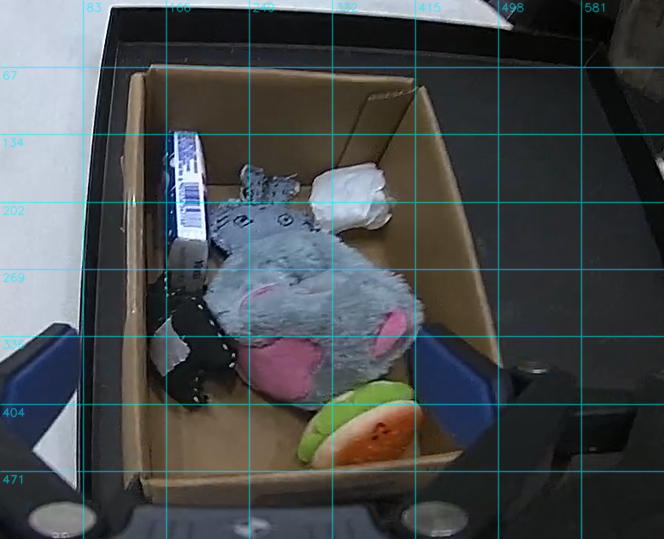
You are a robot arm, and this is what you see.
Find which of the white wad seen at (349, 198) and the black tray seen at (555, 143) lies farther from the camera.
black tray

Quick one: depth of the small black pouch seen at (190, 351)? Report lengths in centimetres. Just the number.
29.5

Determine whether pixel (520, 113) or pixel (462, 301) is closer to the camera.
pixel (462, 301)

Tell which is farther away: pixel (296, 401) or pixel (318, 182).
pixel (318, 182)

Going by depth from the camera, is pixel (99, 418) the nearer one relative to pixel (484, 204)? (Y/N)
Y

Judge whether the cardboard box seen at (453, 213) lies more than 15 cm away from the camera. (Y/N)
Y

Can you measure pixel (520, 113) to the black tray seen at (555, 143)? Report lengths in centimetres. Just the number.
3.8

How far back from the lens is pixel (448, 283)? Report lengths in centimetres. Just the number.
31.8

